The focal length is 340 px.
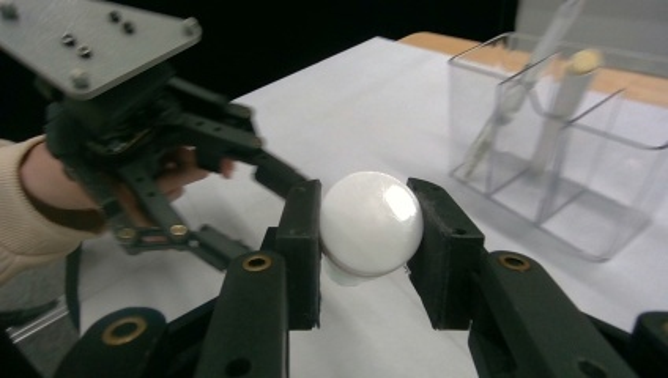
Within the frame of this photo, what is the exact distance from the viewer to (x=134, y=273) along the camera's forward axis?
0.281m

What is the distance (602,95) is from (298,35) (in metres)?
0.882

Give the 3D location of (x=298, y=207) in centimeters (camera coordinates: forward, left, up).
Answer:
(8.8, 0.9, -0.5)

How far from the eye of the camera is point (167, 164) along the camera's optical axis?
0.219m

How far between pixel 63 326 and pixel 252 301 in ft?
4.581

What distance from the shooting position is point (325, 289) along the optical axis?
23.4 centimetres

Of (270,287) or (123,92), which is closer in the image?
(270,287)

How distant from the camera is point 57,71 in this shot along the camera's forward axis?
13.8cm

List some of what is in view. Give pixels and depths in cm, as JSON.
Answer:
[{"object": "small tube", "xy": [371, 226], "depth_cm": 8.7}]

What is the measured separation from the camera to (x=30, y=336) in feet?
3.551

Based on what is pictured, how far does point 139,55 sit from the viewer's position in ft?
0.512

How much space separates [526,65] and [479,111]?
0.146 ft

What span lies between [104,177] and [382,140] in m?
0.250

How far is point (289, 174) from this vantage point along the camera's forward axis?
197mm

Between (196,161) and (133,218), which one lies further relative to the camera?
(196,161)

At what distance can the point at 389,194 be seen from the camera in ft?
0.297

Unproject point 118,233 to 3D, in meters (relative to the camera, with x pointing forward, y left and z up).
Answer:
(0.158, 0.099, -0.021)

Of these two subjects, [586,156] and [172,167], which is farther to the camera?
[172,167]
